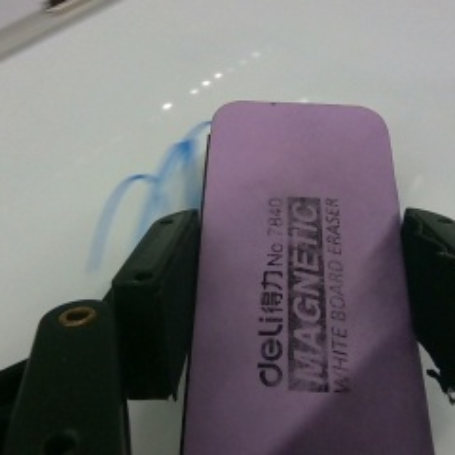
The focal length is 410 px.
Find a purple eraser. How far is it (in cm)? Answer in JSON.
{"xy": [308, 380], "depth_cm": 7.7}
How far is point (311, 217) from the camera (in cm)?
9.2
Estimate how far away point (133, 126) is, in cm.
15.5
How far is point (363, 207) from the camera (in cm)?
9.4
